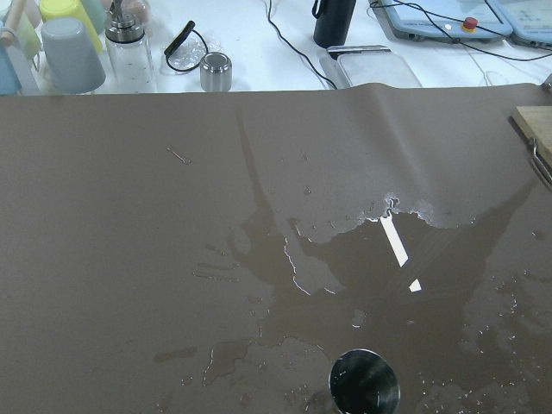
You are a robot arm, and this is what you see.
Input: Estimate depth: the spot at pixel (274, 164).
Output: 51.4 cm
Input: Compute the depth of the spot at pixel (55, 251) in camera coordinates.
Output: 41.1 cm
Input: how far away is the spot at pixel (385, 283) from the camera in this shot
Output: 43.4 cm
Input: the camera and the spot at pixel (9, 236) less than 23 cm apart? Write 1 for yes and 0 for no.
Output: 0
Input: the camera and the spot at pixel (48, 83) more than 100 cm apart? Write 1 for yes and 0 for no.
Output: 0
